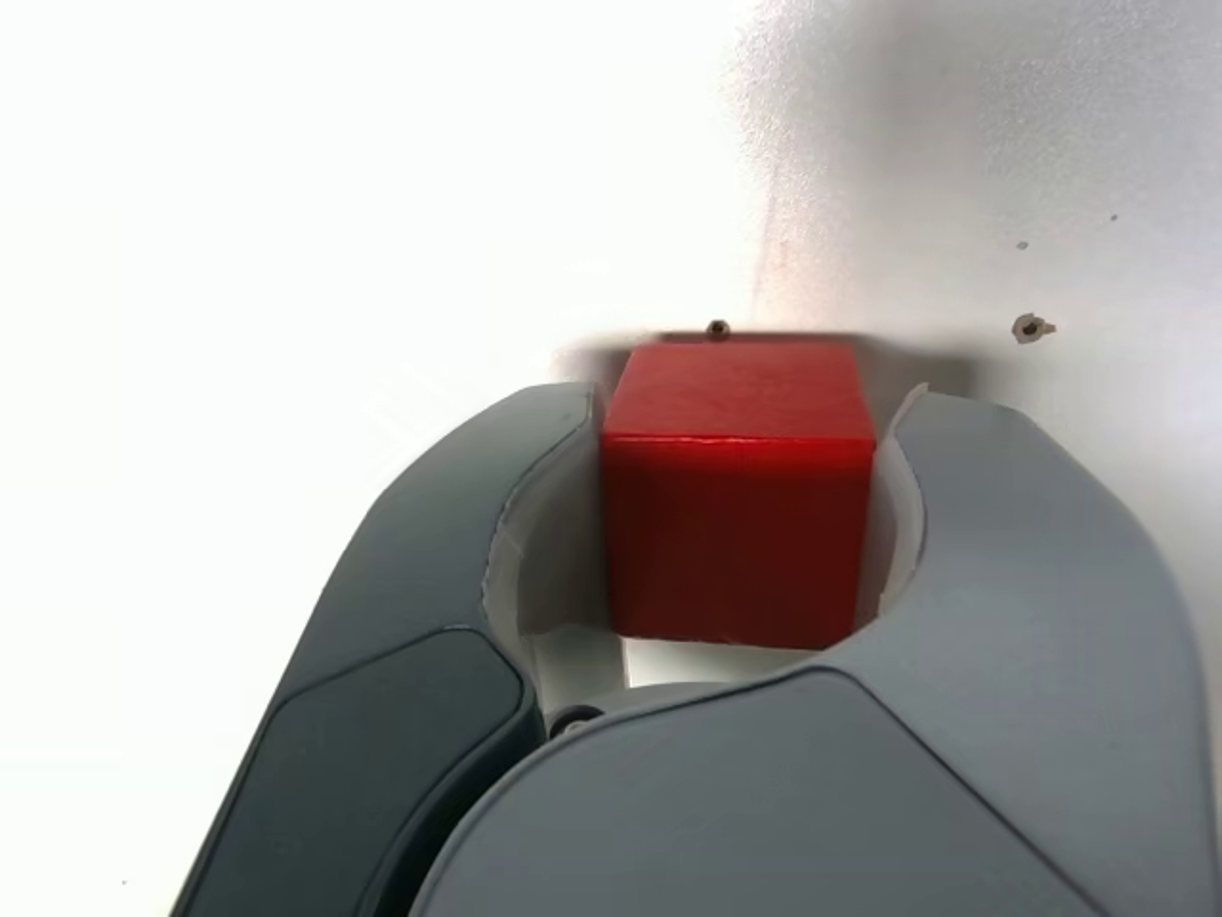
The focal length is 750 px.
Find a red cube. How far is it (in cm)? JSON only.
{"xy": [736, 440], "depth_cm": 10.6}
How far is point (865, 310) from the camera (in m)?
0.142
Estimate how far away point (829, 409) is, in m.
0.113
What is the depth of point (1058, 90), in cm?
11.9
